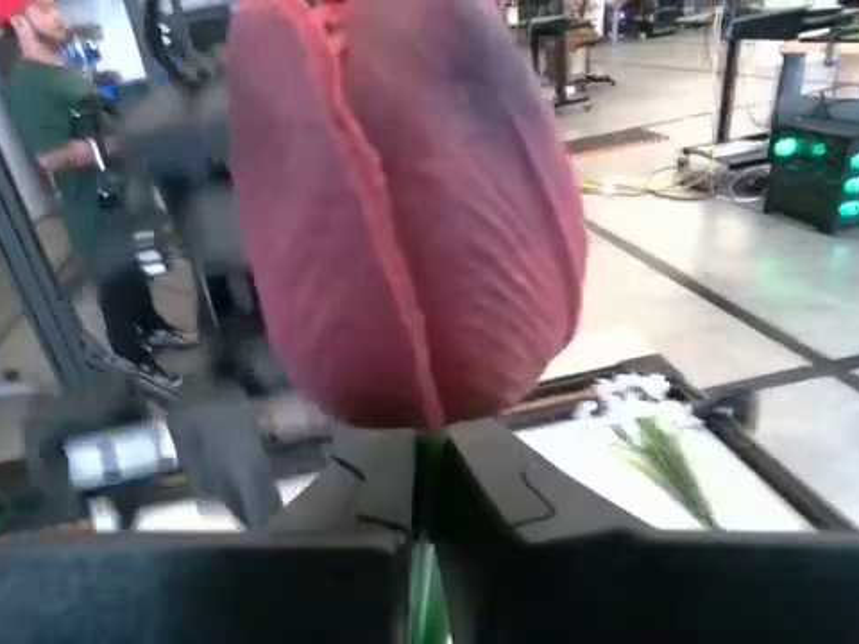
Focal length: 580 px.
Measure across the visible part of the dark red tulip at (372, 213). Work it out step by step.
Actual size: about 4.7 cm
Edges: (241, 219), (582, 204)
Size in the image = sqrt((582 - 241)^2 + (219 - 204)^2) = 341 px
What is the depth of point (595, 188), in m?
3.95
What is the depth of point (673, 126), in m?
4.54
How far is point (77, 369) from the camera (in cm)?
65.7
